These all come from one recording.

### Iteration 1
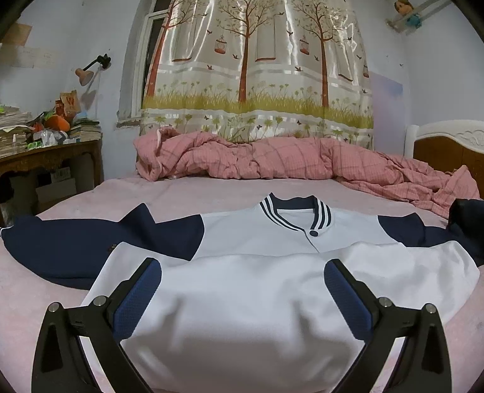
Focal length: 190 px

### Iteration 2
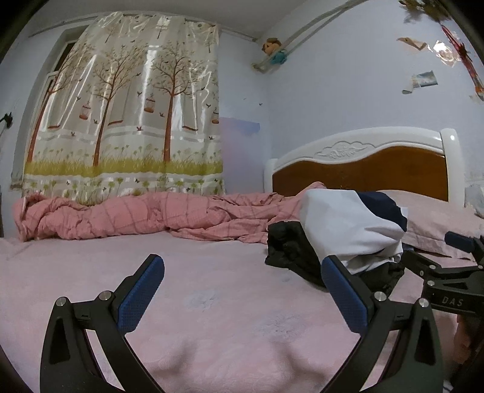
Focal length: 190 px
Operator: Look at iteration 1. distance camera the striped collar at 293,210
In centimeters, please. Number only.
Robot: 46.3
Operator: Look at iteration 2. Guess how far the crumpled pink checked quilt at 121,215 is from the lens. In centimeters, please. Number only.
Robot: 75.5
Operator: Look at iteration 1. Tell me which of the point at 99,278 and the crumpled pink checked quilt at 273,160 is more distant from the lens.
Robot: crumpled pink checked quilt at 273,160
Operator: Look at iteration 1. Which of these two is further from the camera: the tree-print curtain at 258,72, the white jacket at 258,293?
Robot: tree-print curtain
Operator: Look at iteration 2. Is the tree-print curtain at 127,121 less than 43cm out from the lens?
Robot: no
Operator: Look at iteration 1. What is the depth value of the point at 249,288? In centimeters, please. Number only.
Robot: 18.3
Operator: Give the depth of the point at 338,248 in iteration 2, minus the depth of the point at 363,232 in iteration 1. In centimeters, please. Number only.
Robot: -8.5
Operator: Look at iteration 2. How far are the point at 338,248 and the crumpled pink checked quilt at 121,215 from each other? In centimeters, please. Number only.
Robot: 87.6
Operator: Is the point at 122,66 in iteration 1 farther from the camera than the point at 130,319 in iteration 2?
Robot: yes
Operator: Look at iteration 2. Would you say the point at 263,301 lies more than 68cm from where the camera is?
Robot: no
